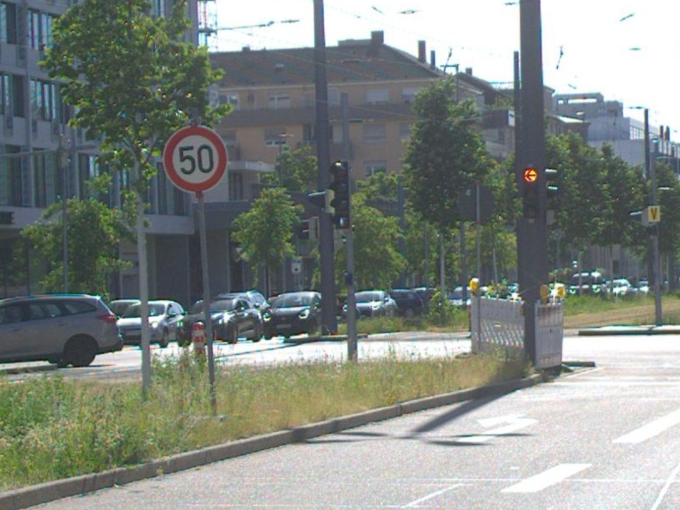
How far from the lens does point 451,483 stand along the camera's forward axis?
2099cm

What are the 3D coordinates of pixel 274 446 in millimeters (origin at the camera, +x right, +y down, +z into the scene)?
(-560, 1613, 24508)

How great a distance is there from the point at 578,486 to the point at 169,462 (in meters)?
3.25

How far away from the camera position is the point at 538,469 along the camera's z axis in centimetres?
2228

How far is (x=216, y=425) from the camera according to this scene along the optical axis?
80.4ft

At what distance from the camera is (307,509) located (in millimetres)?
18726

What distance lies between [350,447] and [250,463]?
89.5 inches

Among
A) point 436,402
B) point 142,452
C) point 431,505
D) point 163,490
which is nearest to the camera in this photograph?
point 431,505

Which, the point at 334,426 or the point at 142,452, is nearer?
the point at 142,452

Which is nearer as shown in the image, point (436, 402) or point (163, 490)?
point (163, 490)

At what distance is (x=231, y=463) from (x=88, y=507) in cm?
438

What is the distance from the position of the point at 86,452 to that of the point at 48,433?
2087 mm

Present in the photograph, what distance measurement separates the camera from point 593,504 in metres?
19.1

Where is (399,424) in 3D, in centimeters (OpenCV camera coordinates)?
(60, 167, 2875)

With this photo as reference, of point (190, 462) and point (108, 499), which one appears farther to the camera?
point (190, 462)

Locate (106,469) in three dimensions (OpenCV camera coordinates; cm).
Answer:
(-168, 154, 2089)

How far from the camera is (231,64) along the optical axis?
3275 cm

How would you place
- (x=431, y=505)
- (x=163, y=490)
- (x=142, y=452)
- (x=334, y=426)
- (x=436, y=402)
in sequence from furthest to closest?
(x=436, y=402)
(x=334, y=426)
(x=142, y=452)
(x=163, y=490)
(x=431, y=505)

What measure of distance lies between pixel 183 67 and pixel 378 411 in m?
5.56

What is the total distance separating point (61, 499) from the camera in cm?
1915

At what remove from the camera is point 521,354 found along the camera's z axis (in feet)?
134

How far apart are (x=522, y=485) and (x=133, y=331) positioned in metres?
38.8

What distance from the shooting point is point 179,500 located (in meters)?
19.6
